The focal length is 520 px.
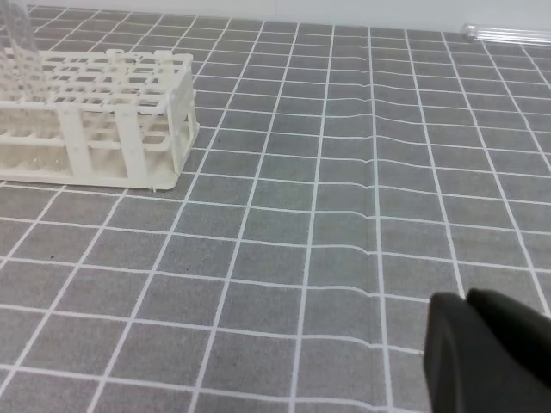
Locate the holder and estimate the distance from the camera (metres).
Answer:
(95, 120), 0.371 metres

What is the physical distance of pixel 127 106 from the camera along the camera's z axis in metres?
0.360

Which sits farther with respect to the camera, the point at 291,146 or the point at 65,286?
the point at 291,146

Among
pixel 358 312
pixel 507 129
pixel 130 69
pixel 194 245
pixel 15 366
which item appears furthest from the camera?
pixel 507 129

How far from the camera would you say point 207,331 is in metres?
0.292

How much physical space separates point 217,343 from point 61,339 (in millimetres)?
85

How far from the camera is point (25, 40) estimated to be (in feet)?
1.204

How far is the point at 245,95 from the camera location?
0.541m

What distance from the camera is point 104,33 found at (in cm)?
68.4

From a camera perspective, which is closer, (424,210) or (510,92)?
(424,210)

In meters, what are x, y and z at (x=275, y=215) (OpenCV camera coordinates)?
(0.006, -0.004, 0.378)

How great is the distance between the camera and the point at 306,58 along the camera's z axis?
2.053 feet

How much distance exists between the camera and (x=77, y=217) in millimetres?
374

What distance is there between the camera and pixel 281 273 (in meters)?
0.330

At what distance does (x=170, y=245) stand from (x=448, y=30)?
54.9 centimetres

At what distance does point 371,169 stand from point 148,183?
0.588ft

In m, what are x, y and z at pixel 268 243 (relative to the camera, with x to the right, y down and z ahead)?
(0.001, 0.015, 0.353)

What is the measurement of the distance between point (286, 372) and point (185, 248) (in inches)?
4.62
